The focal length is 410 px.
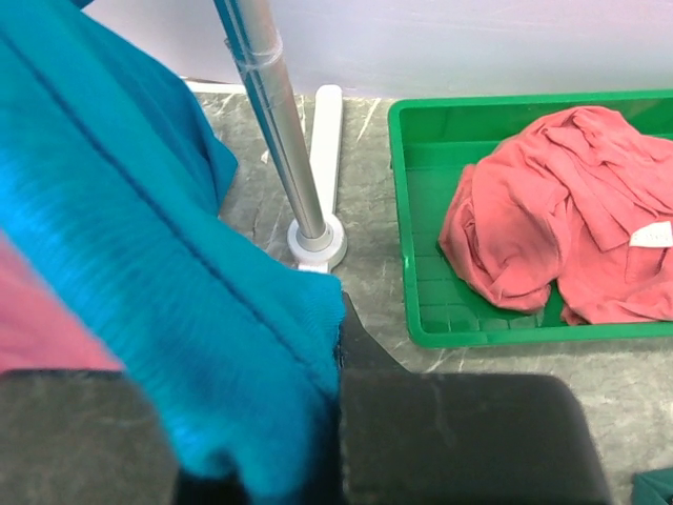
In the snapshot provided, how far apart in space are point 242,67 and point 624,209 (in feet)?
1.257

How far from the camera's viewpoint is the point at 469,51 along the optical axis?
0.435 m

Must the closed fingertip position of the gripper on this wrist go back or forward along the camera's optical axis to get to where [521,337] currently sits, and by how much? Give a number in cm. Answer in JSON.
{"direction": "forward", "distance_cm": 18.3}

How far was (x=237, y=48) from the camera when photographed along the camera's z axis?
0.181 m

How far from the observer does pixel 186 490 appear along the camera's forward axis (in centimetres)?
3.1

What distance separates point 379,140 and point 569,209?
0.213m

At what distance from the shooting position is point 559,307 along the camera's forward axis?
0.391 m

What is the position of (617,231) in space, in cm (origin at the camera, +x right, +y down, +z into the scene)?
(26.2, -1.8, 39.3)

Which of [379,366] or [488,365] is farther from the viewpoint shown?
[488,365]

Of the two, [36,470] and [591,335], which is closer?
[36,470]

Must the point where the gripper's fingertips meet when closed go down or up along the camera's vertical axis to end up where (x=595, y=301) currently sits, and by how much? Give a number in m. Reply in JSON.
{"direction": "down", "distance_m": 0.026}

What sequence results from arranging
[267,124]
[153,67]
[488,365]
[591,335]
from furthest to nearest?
[488,365], [591,335], [153,67], [267,124]

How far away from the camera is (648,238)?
388 mm

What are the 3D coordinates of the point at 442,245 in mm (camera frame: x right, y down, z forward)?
(98, -5, 415)

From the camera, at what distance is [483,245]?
1.289 ft

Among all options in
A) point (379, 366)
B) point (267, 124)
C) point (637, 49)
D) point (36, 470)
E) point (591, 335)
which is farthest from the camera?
point (637, 49)

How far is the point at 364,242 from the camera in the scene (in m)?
0.431

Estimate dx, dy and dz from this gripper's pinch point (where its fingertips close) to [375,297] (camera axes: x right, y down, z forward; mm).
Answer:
(36, 28, 261)

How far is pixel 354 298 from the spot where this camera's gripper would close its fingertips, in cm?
26.3

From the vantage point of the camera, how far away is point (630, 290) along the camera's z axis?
1.216ft

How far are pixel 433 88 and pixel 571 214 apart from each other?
0.691 feet

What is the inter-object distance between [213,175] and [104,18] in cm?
23.2

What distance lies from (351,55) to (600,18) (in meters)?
0.245

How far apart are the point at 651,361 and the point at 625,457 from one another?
0.091 metres

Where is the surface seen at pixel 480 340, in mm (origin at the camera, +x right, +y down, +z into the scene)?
(109, 72, 332)

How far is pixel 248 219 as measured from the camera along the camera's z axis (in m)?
0.443

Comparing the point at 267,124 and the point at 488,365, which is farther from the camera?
the point at 488,365
